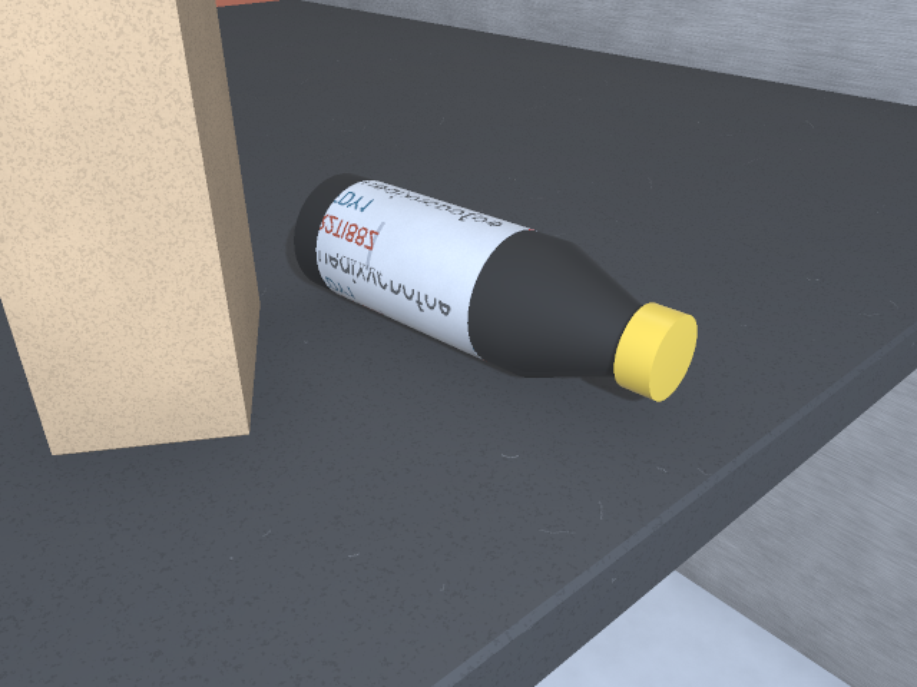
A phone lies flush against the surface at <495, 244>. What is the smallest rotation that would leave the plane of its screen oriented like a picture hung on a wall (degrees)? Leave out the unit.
69
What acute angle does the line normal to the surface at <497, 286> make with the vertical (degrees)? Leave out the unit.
54
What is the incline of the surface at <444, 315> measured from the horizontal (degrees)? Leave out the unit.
87
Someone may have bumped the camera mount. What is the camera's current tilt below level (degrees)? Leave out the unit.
30
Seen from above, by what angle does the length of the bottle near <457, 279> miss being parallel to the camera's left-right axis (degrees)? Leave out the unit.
42
